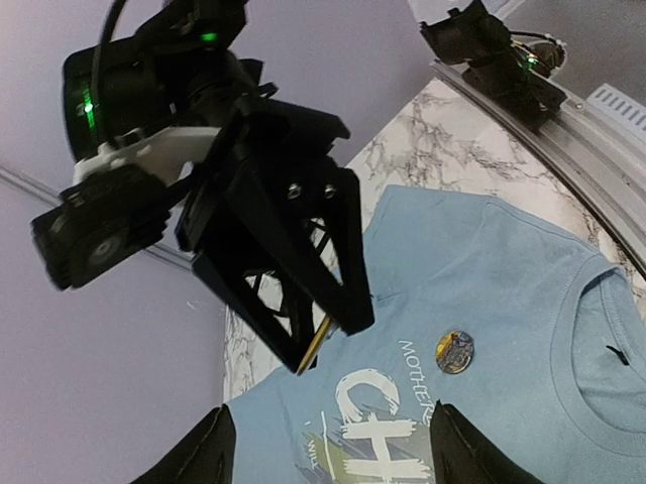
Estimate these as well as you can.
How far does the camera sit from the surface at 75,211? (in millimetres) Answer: 93mm
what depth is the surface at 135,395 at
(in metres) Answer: 0.547m
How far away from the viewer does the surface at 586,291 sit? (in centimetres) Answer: 23.0cm
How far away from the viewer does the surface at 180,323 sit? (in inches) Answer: 28.6in
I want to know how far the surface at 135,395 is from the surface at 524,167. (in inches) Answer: 29.0in
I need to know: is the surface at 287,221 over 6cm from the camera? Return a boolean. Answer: true
